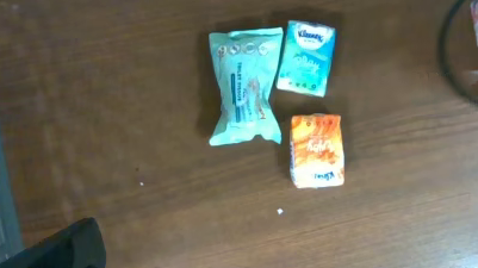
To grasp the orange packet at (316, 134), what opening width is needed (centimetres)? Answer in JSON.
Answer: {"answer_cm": 5.4}
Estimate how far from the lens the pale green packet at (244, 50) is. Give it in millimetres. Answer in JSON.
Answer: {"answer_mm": 396}
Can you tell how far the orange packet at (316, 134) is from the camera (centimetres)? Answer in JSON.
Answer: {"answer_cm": 40.6}
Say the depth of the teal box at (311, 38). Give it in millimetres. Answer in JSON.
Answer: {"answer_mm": 413}
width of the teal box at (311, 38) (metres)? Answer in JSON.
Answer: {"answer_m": 0.051}
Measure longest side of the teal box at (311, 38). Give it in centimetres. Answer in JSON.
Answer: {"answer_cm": 7.4}
